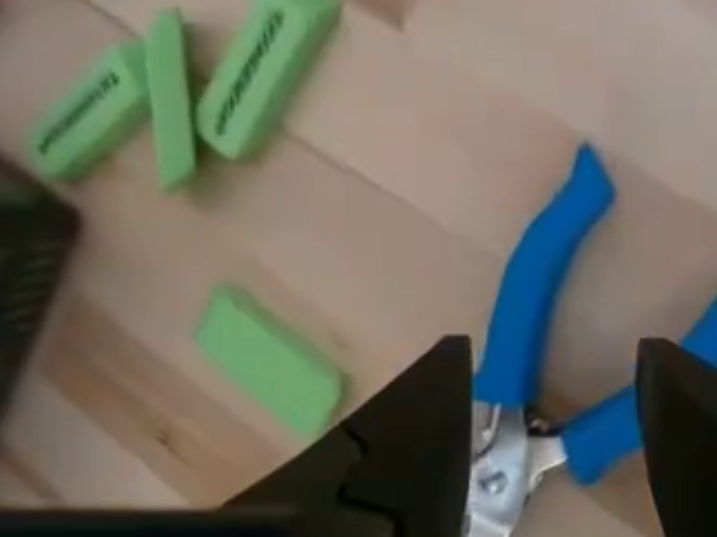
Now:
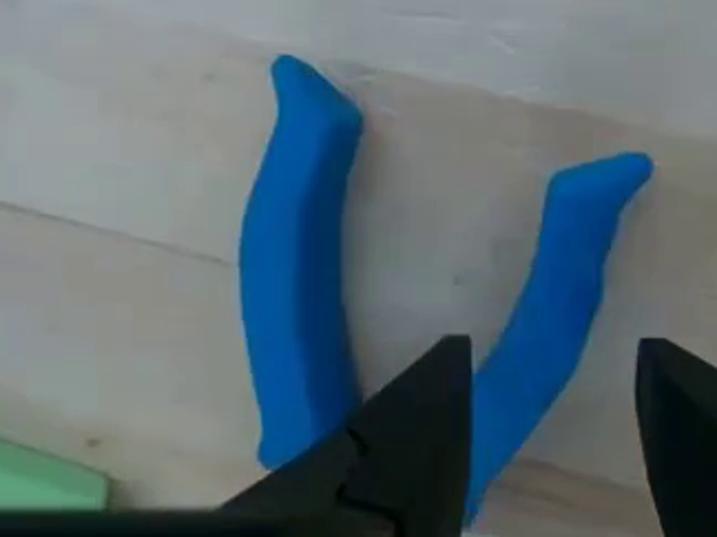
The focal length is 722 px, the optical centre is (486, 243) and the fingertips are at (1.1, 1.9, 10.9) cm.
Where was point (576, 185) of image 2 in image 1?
out of view
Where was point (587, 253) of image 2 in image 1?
out of view
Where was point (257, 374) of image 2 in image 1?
[499, 334]
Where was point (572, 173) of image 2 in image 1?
out of view
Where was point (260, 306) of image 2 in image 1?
[509, 292]
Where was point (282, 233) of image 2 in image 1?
[544, 250]
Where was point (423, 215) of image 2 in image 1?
[633, 270]
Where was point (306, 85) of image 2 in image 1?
[594, 165]
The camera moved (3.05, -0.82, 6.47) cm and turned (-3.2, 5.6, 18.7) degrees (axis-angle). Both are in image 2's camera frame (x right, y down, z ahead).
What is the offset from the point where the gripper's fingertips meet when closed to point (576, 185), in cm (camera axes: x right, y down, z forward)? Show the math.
In image 1: out of view, so can't triangulate
Depth ≈ 11.5 cm
Right of the camera = (x − centre x) × depth ÷ focal length = (576 − 486) × 11.5 ÷ 722 = 1.4 cm
Down from the camera = (y − centre y) × depth ÷ focal length = (185 − 243) × 11.5 ÷ 722 = -0.9 cm
Offset = (right, down, depth) − fingertips = (1.4, -0.9, 11.5) − (1.1, 1.9, 10.9) = (0.3, -2.8, 0.6) cm
Between the fingers? no
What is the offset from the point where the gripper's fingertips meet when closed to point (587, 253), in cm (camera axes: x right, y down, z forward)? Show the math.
In image 1: out of view, so can't triangulate
Depth ≈ 11.5 cm
Right of the camera = (x − centre x) × depth ÷ focal length = (587 − 486) × 11.5 ÷ 722 = 1.6 cm
Down from the camera = (y − centre y) × depth ÷ focal length = (253 − 243) × 11.5 ÷ 722 = 0.2 cm
Offset = (right, down, depth) − fingertips = (1.6, 0.2, 11.5) − (1.1, 1.9, 10.9) = (0.5, -1.7, 0.6) cm
Between the fingers? maybe
